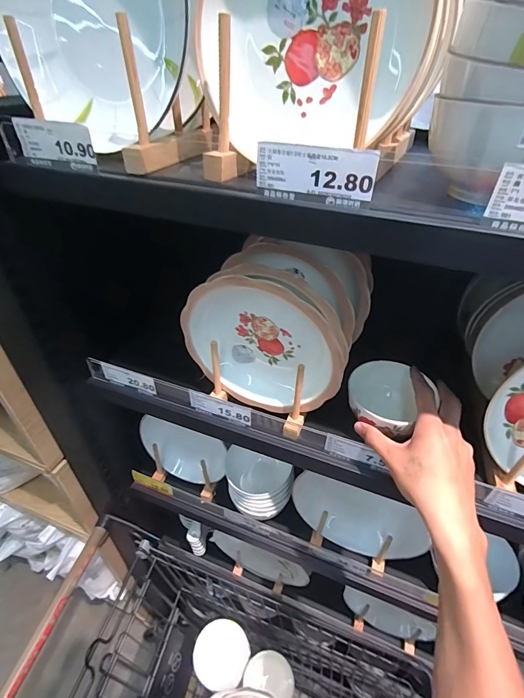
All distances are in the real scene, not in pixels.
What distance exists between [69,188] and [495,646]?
0.608 metres

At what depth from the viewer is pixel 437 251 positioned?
0.534 metres

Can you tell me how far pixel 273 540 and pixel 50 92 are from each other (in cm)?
70.7

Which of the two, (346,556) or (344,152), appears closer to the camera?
(344,152)

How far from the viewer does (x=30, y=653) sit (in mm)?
585

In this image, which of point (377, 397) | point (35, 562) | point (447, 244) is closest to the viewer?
point (377, 397)

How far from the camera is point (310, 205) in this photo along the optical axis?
0.286 meters

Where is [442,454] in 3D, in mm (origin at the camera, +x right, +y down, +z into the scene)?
(181, 107, 358)

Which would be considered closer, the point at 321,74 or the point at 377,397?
the point at 321,74

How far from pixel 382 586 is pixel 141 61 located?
2.508 feet

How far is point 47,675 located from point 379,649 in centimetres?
117.9

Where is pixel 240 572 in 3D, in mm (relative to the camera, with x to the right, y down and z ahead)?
(-53, 545, 861)

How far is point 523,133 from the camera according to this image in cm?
22.2

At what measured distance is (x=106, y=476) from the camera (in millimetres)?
693

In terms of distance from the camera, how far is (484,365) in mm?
480

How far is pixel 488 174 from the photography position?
244 mm

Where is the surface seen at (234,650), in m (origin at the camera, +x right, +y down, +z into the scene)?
(-0.065, 0.710, 0.833)

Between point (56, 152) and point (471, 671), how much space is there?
1.906ft

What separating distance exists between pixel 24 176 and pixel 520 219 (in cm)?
45.5

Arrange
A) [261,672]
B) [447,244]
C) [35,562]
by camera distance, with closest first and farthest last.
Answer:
[447,244]
[261,672]
[35,562]

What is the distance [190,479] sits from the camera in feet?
2.291

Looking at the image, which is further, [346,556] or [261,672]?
[261,672]

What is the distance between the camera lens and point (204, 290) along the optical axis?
1.316 feet
